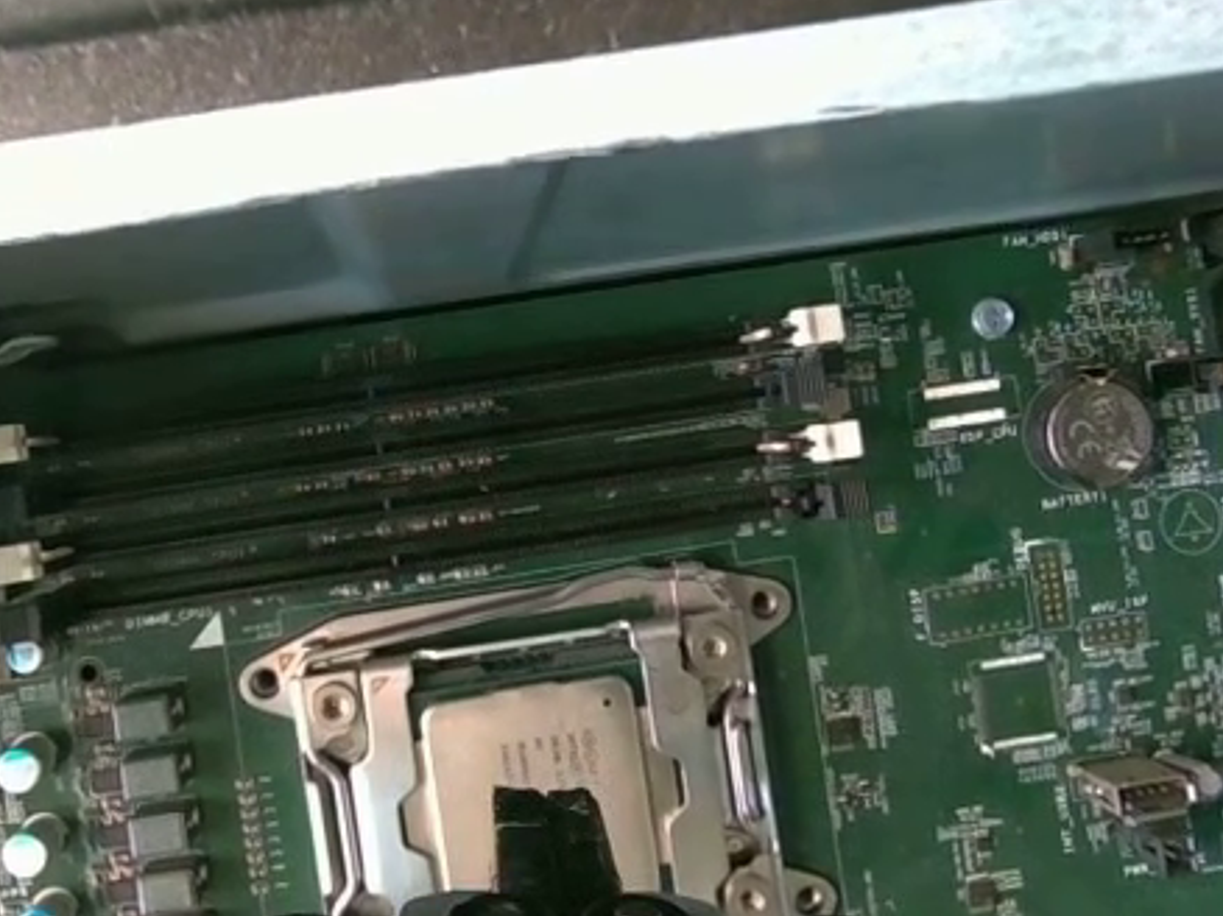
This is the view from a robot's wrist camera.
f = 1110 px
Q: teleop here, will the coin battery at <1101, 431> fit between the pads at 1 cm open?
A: no
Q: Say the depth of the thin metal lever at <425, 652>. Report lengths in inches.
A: roughly 7.9 in
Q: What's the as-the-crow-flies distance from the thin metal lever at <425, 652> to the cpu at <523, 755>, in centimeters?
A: roughly 2.5 cm
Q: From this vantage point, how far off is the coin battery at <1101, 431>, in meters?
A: roughly 0.204 m
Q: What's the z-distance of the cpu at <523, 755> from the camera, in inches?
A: roughly 7.8 in
